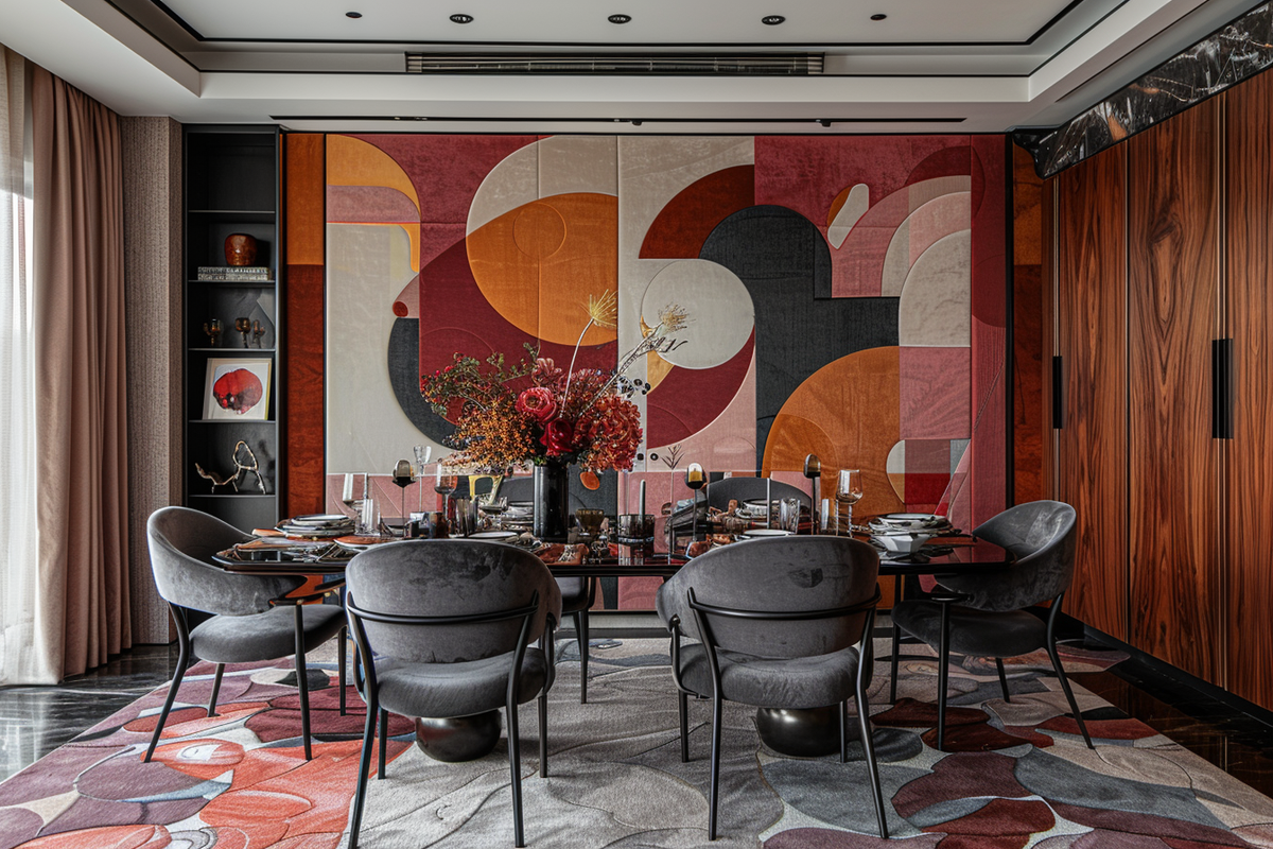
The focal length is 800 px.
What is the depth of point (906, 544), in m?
2.555
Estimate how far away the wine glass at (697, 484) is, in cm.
282.8
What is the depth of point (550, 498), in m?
2.814
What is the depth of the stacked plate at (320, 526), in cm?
288.1
